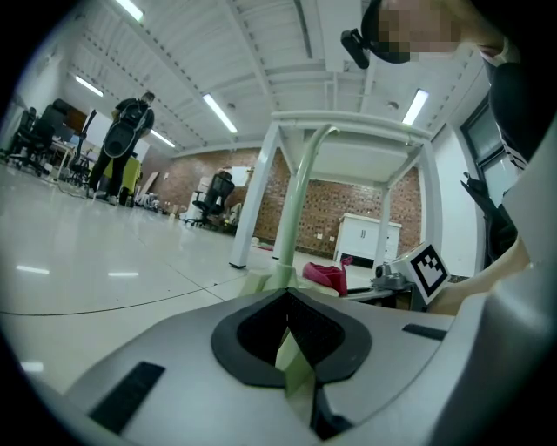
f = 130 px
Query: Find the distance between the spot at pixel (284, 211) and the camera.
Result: 0.99 m
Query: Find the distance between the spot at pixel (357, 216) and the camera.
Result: 1.91 m
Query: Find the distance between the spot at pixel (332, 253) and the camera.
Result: 2.36 m
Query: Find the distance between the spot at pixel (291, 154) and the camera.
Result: 0.84 m
